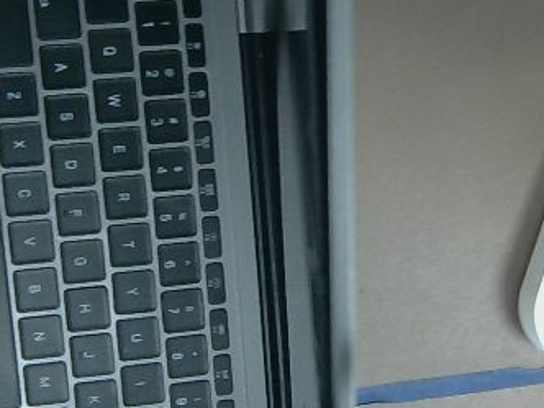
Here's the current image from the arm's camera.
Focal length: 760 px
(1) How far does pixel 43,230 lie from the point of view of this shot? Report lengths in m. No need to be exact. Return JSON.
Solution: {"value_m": 0.31}
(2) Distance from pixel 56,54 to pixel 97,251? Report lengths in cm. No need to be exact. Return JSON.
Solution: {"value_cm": 8}
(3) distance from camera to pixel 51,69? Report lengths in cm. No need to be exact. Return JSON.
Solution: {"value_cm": 30}
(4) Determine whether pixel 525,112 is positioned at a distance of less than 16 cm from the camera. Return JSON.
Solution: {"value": false}
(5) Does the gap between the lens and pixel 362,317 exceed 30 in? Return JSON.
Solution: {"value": false}
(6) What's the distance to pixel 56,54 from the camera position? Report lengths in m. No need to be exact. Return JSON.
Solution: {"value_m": 0.30}
